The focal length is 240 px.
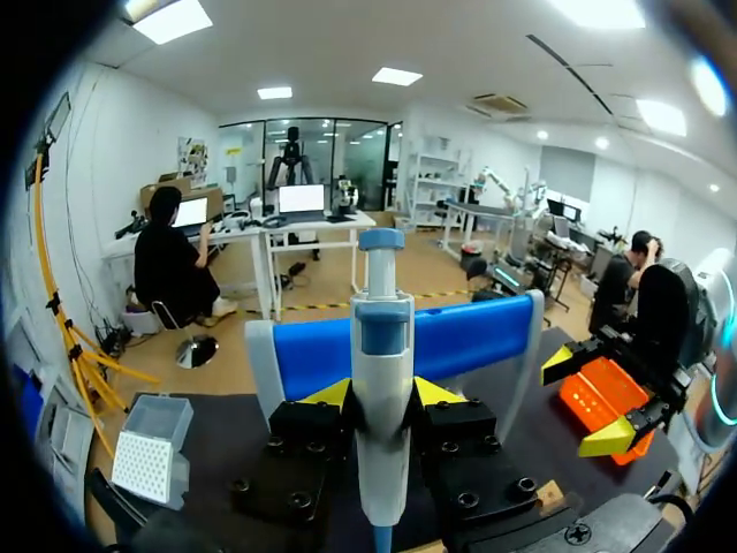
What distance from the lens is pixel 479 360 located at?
0.224 metres

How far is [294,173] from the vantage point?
2550 millimetres

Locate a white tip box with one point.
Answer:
(146, 461)

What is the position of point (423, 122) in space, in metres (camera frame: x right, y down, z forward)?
(0.803, -3.121, 3.791)

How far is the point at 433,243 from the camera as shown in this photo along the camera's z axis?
386.5 centimetres

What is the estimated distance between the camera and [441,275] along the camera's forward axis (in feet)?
9.160

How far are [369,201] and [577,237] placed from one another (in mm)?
4851

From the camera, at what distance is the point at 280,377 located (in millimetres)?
164

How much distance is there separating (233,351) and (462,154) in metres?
4.991

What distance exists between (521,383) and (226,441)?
453 millimetres

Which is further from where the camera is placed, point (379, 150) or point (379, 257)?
point (379, 150)

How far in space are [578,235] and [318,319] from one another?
5124 millimetres

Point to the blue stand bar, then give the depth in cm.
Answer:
[460,335], 21.0 cm

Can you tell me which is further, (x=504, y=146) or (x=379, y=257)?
(x=504, y=146)

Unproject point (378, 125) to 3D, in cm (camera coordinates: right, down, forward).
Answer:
(-5.2, -385.3, 484.0)

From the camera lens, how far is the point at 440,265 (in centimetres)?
306.2

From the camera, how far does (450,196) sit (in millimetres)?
4605

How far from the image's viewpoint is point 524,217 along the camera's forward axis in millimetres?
2416

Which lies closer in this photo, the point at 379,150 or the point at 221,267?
the point at 221,267
